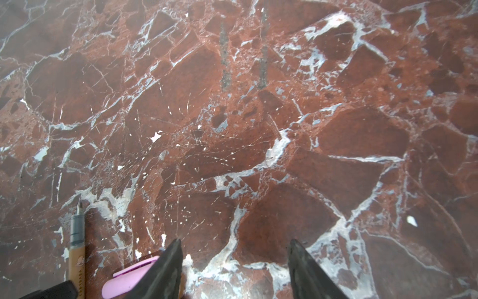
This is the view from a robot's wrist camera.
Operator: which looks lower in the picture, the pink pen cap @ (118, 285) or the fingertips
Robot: the pink pen cap @ (118, 285)
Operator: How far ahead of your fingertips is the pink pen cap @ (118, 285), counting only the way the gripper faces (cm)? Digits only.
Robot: 2.0
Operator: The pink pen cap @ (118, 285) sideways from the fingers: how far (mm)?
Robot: 98 to the left
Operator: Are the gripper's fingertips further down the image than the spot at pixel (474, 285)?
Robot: no
